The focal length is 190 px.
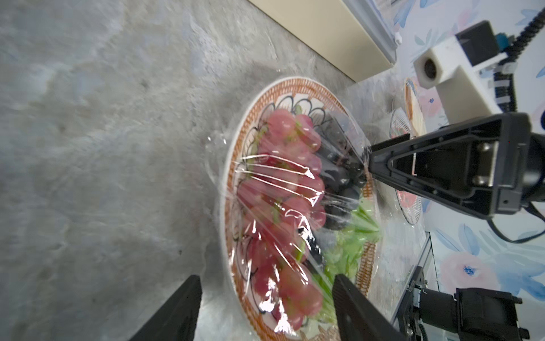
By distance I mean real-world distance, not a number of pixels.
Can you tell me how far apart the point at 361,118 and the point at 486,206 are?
0.230 metres

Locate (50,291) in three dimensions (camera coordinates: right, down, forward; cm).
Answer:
(-9.0, 4.5, 7.8)

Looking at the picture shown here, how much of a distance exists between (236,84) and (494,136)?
0.178 metres

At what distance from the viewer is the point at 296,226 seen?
10.8 cm

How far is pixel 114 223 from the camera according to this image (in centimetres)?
9.4

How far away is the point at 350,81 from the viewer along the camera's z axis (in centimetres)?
31.3

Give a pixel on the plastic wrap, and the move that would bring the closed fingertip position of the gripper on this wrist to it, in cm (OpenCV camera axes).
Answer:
(283, 182), offset (0.9, -4.5, 1.8)

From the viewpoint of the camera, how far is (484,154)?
0.125m

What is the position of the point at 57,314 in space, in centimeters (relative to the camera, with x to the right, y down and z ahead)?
(-8.7, 5.5, 7.9)

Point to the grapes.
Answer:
(283, 127)

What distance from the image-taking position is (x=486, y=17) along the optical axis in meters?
0.495

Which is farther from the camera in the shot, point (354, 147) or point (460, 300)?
point (460, 300)

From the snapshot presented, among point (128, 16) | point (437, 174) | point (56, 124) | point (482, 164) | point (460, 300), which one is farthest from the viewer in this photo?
point (460, 300)

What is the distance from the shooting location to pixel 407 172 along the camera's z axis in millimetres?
151

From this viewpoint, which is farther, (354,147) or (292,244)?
(354,147)

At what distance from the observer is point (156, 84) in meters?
0.113

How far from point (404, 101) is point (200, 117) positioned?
1.524ft

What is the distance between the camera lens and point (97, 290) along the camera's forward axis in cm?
8.7

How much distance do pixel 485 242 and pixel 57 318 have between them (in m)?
0.852
